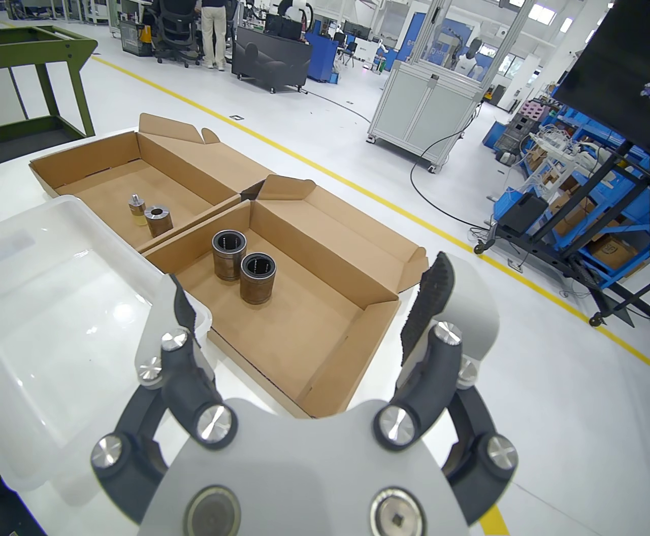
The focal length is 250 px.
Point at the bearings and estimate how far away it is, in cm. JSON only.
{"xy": [228, 254], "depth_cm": 36.6}
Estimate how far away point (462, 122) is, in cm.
251.4
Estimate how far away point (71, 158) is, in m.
0.45
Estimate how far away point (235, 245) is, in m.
0.40
